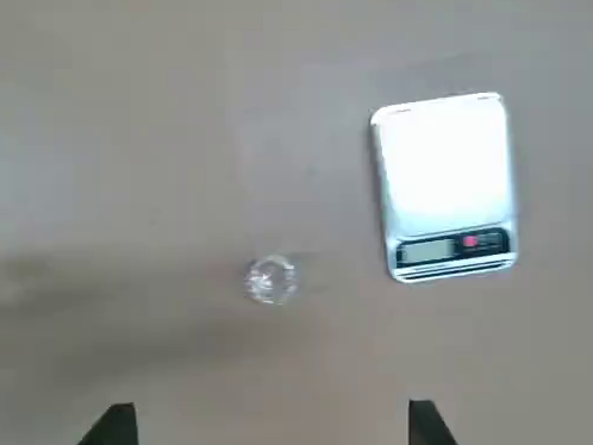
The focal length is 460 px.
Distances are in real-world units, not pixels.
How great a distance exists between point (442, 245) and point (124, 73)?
416mm

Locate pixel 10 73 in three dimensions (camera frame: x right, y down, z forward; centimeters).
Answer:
(-32.7, -17.0, 53.4)

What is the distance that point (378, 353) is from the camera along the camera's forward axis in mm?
562

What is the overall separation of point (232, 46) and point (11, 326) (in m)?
0.429

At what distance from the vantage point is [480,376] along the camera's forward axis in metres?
0.565

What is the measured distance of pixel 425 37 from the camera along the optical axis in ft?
1.736

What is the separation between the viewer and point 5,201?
0.547 metres

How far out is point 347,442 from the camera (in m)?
0.573

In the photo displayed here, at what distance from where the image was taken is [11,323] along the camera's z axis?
1.837ft

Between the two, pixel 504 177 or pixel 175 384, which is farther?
pixel 175 384

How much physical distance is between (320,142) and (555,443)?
19.14 inches

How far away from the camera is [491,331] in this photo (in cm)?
55.9

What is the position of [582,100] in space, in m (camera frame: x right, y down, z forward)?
(0.333, -0.142, 0.534)

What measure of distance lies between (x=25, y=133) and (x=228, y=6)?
0.276 metres

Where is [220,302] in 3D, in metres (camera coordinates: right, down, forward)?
(-0.091, 0.098, 0.557)

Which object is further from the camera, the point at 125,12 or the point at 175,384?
the point at 175,384

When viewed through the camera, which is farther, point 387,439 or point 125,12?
point 387,439

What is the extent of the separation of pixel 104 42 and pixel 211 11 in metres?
0.127

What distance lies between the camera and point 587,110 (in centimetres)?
53.5

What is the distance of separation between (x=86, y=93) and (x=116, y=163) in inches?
3.36

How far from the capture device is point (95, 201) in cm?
54.7
